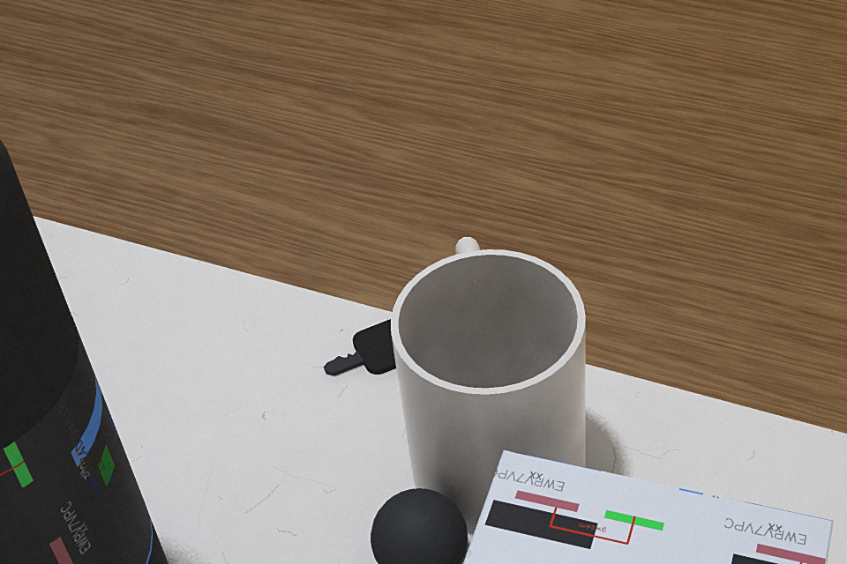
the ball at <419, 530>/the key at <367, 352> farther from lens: key
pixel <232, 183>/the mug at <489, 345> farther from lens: pixel <232, 183>
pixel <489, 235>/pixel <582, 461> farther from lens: pixel <489, 235>
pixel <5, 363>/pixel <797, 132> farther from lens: pixel <797, 132>
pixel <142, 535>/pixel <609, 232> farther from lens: pixel <609, 232>
